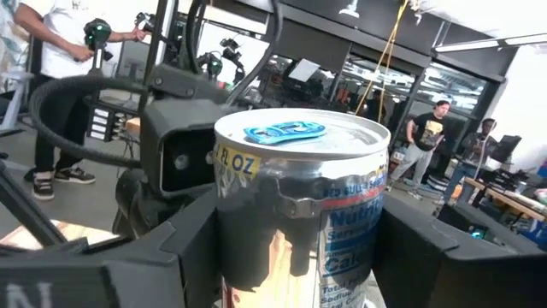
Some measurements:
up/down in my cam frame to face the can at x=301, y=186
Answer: Up.
